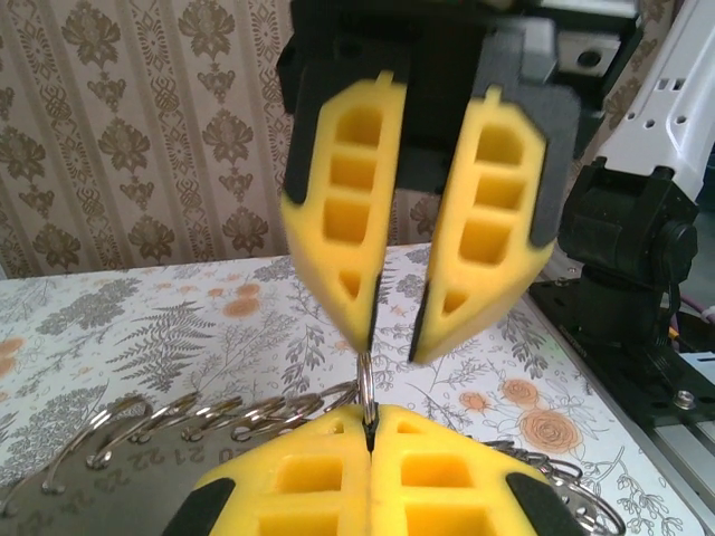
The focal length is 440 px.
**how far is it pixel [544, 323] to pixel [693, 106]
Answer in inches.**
8.4 inches.

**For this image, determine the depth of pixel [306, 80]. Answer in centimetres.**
10.7 centimetres.

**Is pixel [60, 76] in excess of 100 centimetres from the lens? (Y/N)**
N.

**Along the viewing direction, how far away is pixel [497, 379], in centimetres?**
35.7 centimetres.

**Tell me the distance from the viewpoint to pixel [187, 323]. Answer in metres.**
0.465 metres.

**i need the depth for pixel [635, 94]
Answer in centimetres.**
60.6 centimetres.

